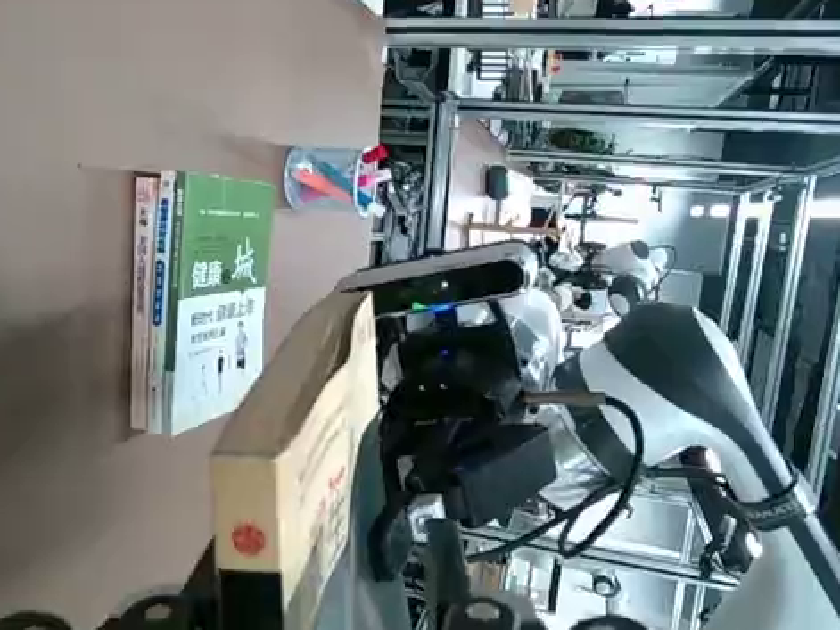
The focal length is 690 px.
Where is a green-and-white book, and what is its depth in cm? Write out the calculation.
Pixel: (222, 215)
Edge pixels: (208, 421), (225, 177)
Span in pixels = √((225 − 208)² + (421 − 177)²) = 245 px
Actual span ≈ 23.6 cm
Depth = focal length × actual span ÷ span in pixels = 690 × 23.6 ÷ 245 = 66.5 cm
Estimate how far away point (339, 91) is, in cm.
102.3
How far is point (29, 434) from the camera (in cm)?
51.3
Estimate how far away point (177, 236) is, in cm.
60.0
